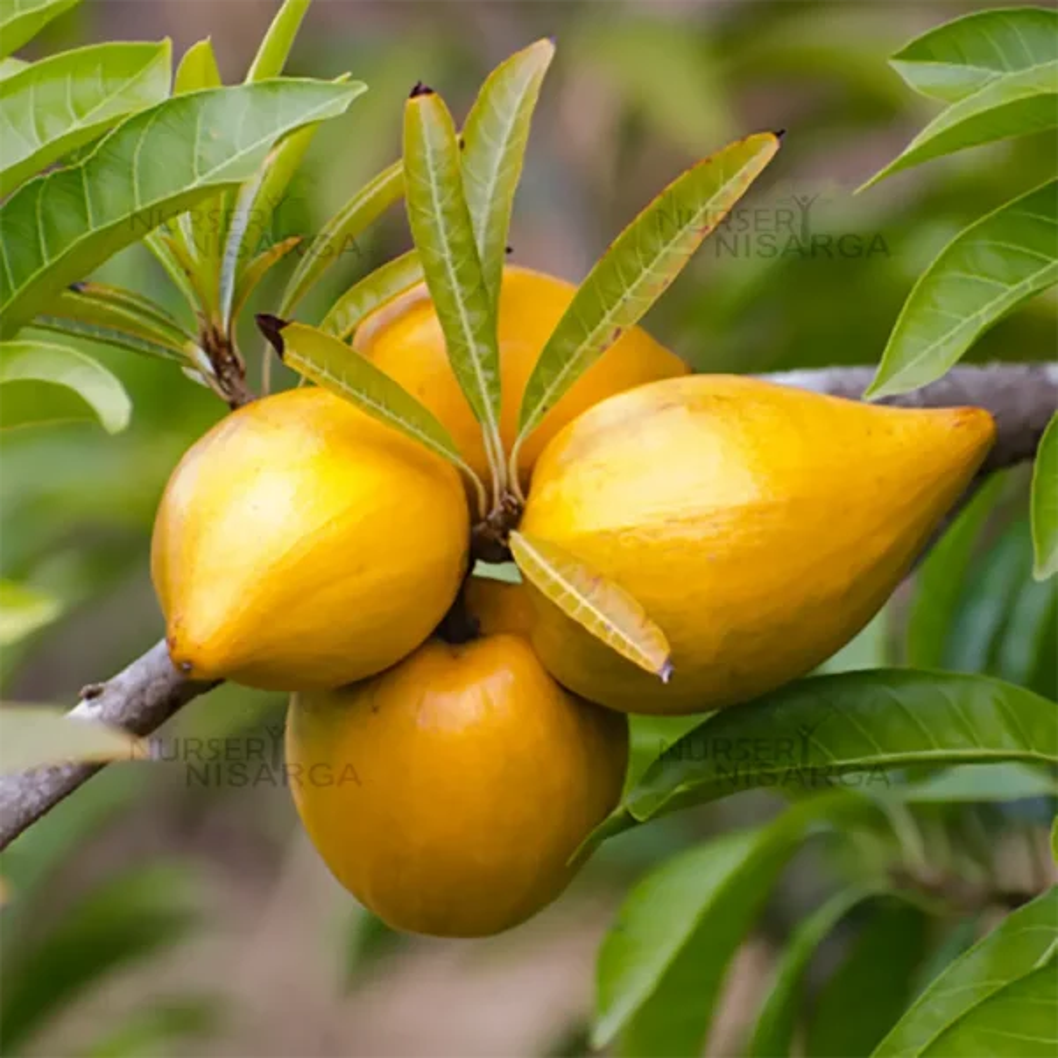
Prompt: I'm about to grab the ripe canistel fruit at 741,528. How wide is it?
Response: Roughly 2.4 inches.

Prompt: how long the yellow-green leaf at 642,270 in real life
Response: Roughly 3.3 inches.

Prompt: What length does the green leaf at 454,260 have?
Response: Roughly 3.2 inches.

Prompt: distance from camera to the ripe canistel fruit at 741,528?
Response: Roughly 17.9 inches.

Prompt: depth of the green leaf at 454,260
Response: Roughly 18.7 inches.

